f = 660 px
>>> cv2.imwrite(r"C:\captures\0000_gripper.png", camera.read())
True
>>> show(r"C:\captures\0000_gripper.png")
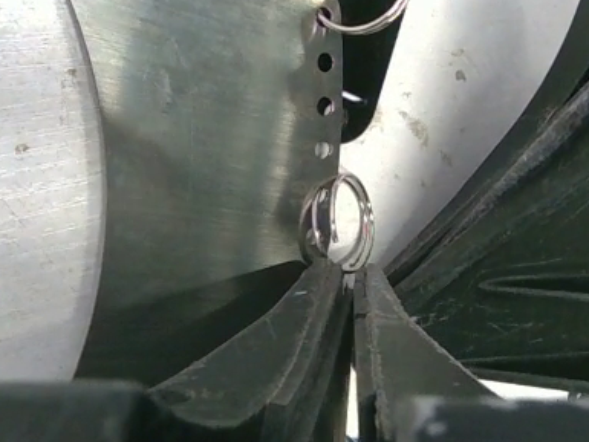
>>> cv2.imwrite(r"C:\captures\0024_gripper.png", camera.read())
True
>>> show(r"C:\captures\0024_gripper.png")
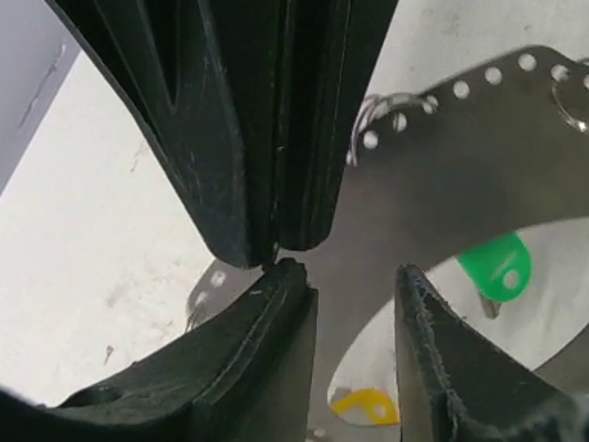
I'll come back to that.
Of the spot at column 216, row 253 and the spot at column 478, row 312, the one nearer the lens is the spot at column 216, row 253.
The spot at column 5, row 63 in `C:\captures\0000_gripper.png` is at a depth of 0.115 m.
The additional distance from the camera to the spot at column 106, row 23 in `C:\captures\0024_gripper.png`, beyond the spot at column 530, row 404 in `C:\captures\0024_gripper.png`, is 0.075 m.
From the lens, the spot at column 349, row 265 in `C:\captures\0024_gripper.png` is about 0.211 m away.
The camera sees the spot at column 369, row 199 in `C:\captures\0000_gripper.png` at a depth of 0.165 m.
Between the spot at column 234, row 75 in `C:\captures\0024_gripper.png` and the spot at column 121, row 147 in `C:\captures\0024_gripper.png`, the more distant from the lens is the spot at column 121, row 147 in `C:\captures\0024_gripper.png`.
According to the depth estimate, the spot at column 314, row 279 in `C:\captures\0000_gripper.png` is 0.129 m from the camera.
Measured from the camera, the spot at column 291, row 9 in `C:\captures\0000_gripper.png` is 0.142 m away.
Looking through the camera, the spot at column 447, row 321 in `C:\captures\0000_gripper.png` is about 0.146 m away.
